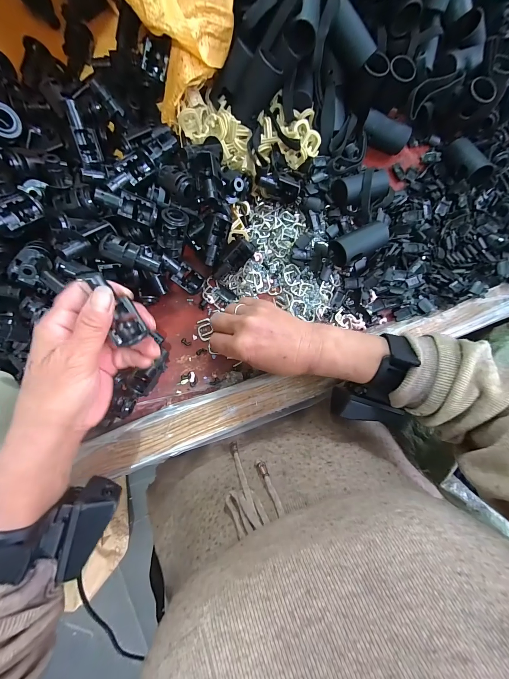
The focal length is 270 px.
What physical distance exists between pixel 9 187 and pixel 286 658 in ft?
1.34

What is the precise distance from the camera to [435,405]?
237mm

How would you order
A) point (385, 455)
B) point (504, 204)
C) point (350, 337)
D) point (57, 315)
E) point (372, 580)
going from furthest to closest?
point (504, 204)
point (385, 455)
point (350, 337)
point (57, 315)
point (372, 580)

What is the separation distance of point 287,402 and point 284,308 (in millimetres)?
109

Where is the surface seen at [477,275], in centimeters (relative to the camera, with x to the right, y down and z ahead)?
(27.7, -7.9, 33.1)

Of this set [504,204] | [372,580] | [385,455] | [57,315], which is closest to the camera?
[372,580]

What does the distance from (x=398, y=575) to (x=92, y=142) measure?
43.6 centimetres

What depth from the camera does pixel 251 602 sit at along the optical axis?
0.516 ft

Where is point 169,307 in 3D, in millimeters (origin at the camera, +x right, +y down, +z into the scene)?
(-98, -37, 309)

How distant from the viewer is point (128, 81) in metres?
0.30

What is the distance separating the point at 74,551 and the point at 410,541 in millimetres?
235

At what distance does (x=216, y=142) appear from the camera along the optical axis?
0.29m

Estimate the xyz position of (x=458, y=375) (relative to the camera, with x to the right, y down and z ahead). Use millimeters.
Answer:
(173, 31, 226)

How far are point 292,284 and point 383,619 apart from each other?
0.28 metres

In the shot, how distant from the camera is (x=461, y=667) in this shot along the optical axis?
0.398 ft

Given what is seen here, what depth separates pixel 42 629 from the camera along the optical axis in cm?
19.0

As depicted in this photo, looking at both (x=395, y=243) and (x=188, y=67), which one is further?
(x=395, y=243)

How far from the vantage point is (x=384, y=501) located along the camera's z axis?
19.3 cm

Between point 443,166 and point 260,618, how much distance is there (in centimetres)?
49.7

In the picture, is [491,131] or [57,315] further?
[491,131]

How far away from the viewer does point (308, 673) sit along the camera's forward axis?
0.13 meters

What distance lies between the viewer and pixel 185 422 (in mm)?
284
